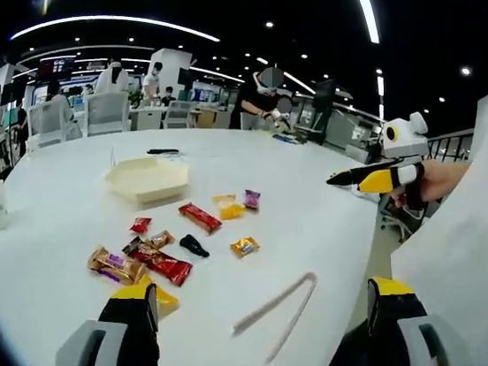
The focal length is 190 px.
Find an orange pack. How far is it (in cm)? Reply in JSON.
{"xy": [244, 247], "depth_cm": 27.4}
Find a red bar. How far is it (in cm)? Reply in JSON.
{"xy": [200, 217], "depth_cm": 30.8}
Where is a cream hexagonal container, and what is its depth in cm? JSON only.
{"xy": [148, 178], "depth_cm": 39.9}
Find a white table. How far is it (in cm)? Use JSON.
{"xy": [327, 224], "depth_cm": 41.5}
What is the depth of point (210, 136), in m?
1.007
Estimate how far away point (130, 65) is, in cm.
380.4
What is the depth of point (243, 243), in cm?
28.1
